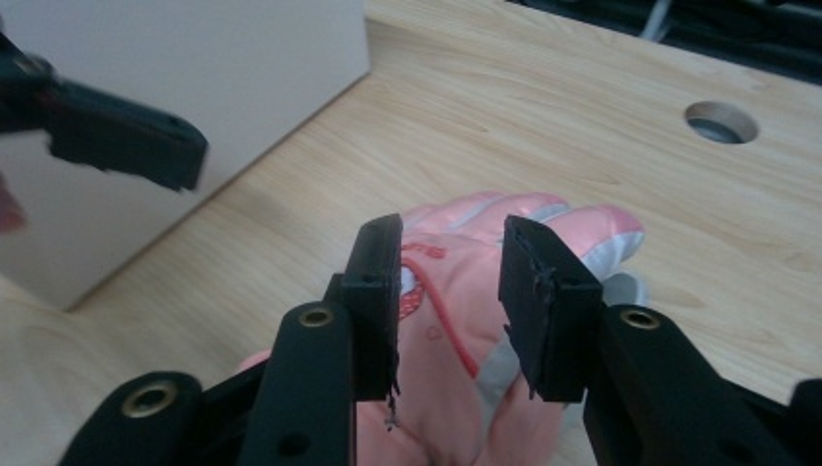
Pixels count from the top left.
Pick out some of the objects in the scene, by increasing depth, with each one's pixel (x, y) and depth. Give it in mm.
1. pink glove: [464, 399], 118 mm
2. white box: [247, 74], 264 mm

